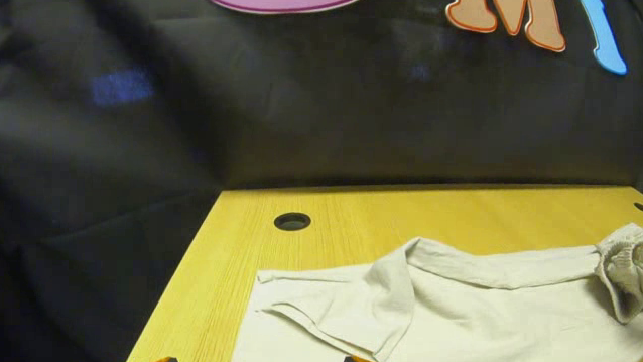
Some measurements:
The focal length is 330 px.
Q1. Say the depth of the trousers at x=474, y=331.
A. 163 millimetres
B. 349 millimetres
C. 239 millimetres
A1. C.

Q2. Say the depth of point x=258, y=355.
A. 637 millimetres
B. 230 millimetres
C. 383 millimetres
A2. B.

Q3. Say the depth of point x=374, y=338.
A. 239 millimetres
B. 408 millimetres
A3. A.

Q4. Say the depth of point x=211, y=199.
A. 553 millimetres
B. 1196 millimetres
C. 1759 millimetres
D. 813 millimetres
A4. A.

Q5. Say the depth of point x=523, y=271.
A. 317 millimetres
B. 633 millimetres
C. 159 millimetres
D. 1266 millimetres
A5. A.

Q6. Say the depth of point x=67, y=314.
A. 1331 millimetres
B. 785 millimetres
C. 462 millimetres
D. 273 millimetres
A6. C.

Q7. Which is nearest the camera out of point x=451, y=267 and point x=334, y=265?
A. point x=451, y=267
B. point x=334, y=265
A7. A.

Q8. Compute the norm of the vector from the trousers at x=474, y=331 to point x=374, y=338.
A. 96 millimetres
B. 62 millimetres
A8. A.

